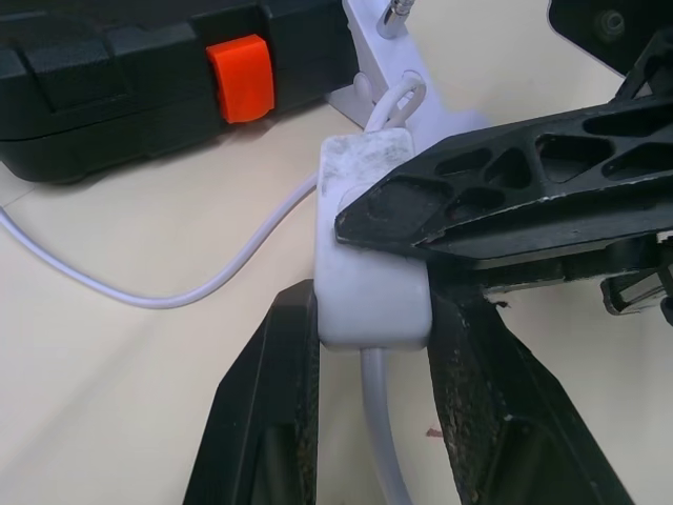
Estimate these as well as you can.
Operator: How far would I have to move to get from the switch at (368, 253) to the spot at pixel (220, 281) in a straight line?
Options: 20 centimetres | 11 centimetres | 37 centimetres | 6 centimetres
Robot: 11 centimetres
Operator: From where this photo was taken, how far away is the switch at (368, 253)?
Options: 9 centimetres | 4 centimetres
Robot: 9 centimetres
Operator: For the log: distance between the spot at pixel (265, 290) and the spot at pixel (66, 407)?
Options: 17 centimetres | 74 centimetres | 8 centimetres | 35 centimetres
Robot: 8 centimetres
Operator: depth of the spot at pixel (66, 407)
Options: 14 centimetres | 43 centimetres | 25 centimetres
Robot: 14 centimetres
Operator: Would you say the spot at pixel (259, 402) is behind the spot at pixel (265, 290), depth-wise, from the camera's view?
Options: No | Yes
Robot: No
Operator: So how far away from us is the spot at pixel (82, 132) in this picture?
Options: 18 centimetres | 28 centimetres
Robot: 18 centimetres
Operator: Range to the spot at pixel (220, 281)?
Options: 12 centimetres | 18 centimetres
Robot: 18 centimetres
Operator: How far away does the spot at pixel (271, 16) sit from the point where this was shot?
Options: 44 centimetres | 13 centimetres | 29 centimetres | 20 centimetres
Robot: 20 centimetres
